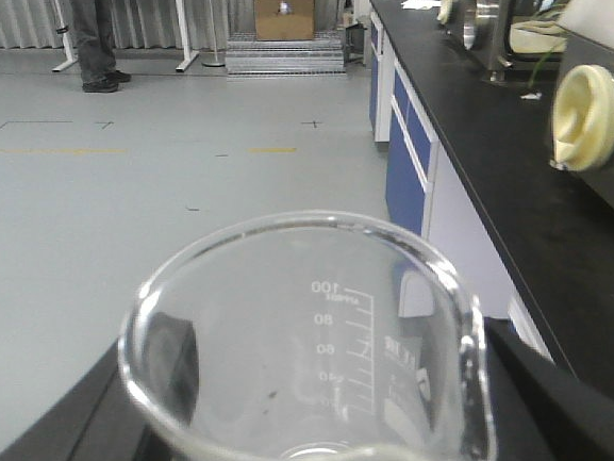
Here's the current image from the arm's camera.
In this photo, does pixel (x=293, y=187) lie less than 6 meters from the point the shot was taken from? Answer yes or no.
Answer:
Yes.
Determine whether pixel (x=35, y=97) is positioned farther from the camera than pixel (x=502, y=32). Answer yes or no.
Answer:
Yes.
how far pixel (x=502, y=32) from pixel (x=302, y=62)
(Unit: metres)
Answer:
3.0 meters.
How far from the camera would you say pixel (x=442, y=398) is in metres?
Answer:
0.1 meters.
